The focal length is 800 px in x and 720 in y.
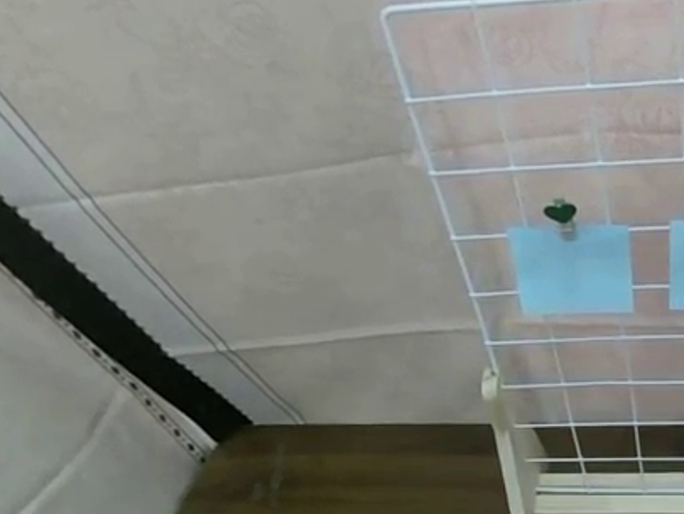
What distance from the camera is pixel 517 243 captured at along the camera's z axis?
501 mm

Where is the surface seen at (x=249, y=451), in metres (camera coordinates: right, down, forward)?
(-0.098, 0.227, 0.893)

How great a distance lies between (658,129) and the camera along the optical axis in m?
0.514

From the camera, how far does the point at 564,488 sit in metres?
0.659

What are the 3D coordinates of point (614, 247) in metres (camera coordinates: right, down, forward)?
(0.164, -0.011, 0.485)

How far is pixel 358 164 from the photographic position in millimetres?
602

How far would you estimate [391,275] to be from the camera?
67.3cm

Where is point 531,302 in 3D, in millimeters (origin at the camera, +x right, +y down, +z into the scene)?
(121, 30, 530)

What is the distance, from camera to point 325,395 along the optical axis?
838 mm

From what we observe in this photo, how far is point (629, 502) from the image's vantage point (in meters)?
0.634

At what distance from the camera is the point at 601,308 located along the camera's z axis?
20.37 inches

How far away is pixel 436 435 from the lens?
842 millimetres
